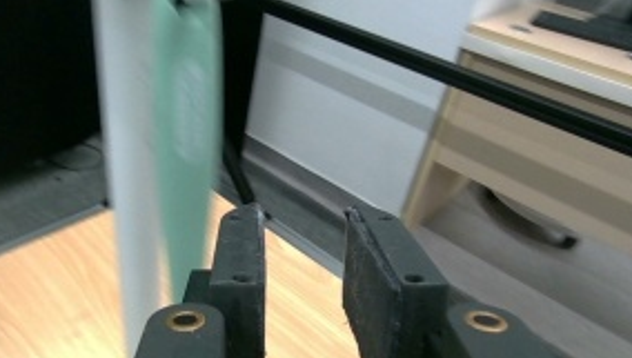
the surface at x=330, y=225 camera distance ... 176 centimeters
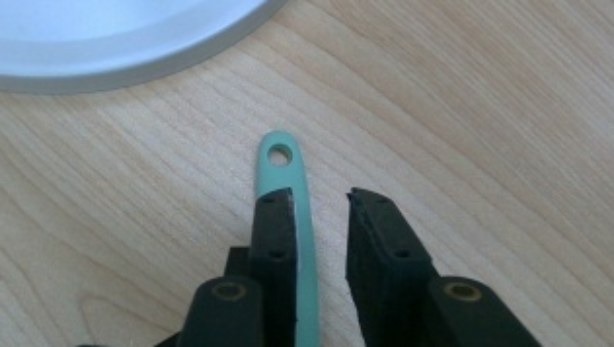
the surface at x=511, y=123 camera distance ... 16 centimeters
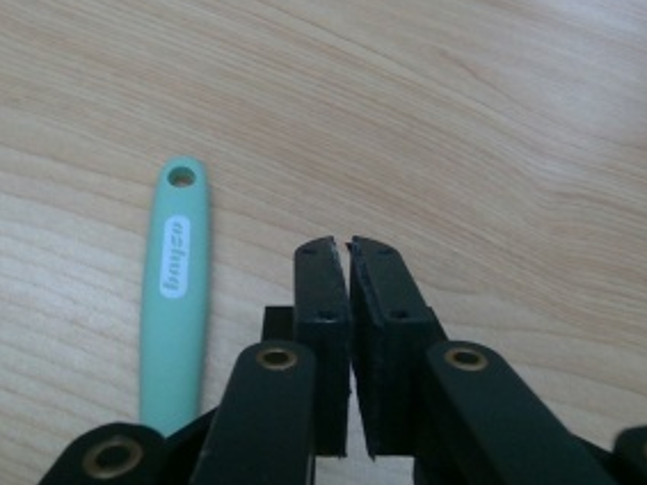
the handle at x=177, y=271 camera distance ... 13 centimeters
